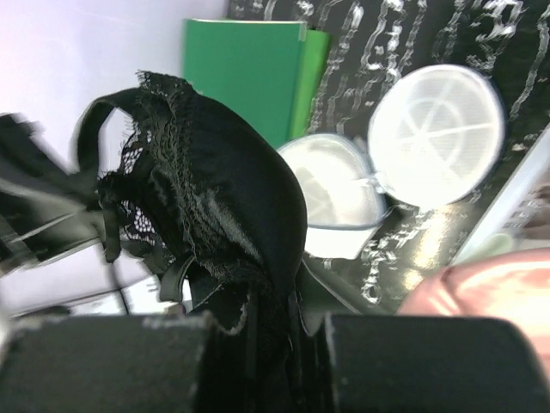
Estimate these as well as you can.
[INFO] point [164, 80]-to-point [91, 260] depth gap: 61.9 cm
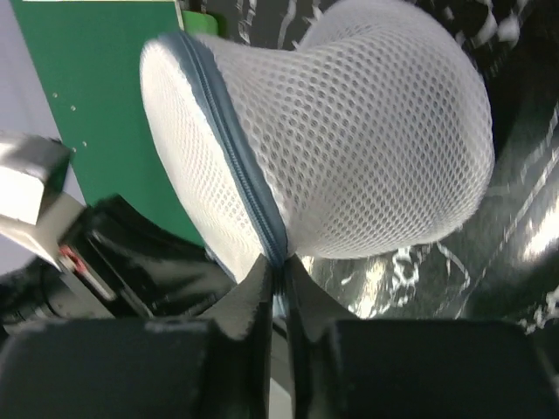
[INFO] point [81, 261]-to-point [18, 22] depth gap: 21.9 cm
